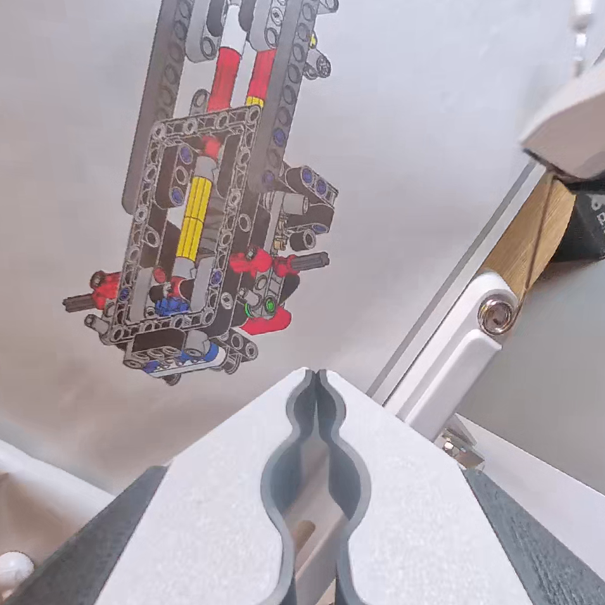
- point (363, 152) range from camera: 149 millimeters
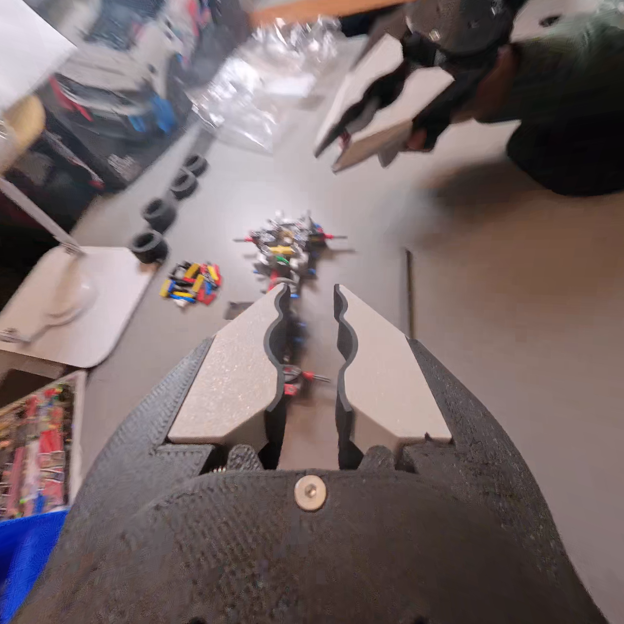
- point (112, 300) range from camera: 341 millimeters
